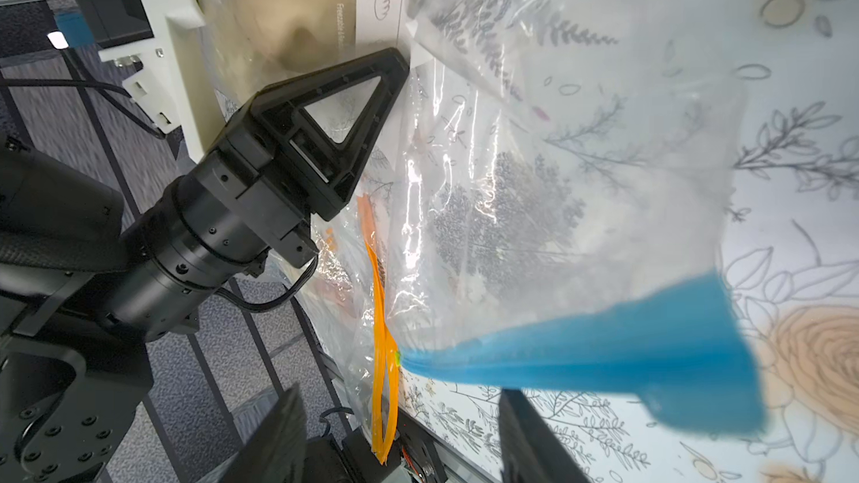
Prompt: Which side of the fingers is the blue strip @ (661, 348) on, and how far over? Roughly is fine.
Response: right: 4 in

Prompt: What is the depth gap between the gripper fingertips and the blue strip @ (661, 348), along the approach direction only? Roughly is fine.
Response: roughly 2 in

